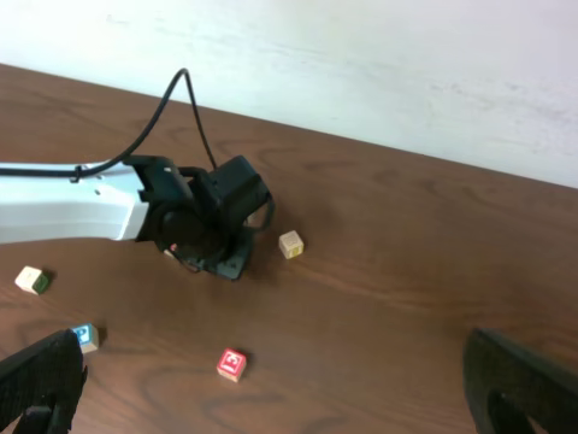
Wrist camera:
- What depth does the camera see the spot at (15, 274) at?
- around 620 millimeters
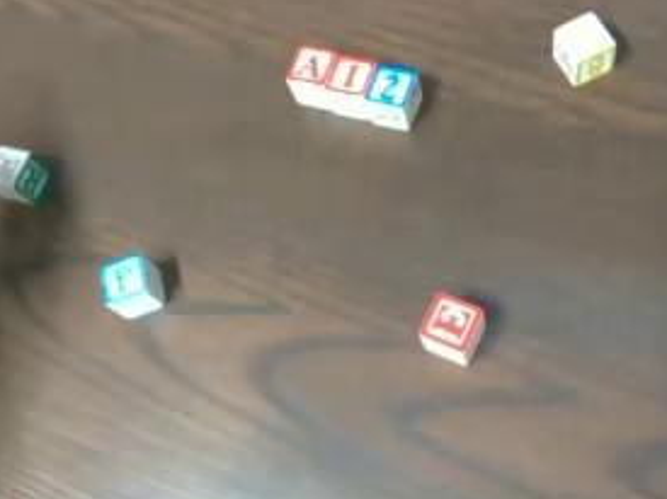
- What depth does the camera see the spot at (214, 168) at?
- around 584 millimeters
